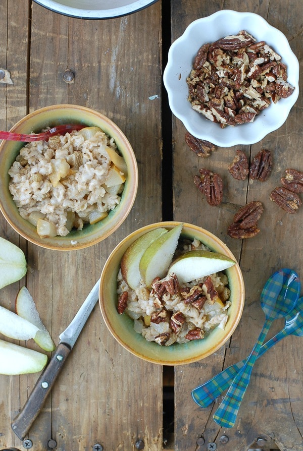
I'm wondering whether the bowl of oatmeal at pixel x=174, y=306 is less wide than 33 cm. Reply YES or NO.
YES
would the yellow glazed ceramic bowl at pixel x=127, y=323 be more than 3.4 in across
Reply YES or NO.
YES
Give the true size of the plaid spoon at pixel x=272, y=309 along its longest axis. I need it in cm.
I'd guess 17.2 cm.
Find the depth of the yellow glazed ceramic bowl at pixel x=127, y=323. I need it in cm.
I'd say 65.6 cm.
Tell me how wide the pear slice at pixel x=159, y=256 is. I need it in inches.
About 1.0 in.
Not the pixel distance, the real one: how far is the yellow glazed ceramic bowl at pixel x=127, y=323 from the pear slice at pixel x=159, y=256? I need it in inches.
That's roughly 3.1 in.
